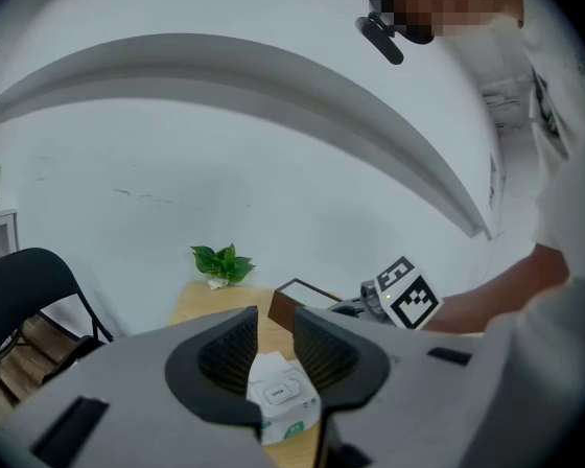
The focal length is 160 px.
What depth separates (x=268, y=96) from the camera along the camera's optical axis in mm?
450

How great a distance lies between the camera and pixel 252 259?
55.8 centimetres

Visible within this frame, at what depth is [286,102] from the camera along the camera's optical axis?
474 mm

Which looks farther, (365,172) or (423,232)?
(423,232)

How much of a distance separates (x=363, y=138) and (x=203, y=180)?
662mm

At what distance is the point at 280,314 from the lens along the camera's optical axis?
16.46 inches

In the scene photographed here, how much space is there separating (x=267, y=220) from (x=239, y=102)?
1.428 ft

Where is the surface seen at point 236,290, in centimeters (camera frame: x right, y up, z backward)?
(-19.6, -20.5, -52.3)

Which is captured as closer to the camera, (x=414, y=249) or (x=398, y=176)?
(x=398, y=176)

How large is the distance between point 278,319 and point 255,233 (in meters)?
0.290

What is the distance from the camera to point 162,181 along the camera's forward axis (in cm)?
41.1

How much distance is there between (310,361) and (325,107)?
734 millimetres

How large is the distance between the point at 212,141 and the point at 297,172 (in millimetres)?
312

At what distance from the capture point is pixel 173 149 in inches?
15.78

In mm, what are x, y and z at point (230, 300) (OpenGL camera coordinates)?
(-197, -216, -463)

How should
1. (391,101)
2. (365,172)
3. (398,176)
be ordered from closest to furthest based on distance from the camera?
(391,101)
(365,172)
(398,176)

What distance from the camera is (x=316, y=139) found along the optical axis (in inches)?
21.11

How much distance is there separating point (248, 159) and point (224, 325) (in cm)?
51.7

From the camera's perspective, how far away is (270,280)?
23.46 inches

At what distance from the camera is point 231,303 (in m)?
0.448

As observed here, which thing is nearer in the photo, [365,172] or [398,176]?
[365,172]

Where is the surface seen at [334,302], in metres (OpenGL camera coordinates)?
(0.132, -0.211, -0.463)

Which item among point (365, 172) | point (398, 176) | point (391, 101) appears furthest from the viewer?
point (398, 176)
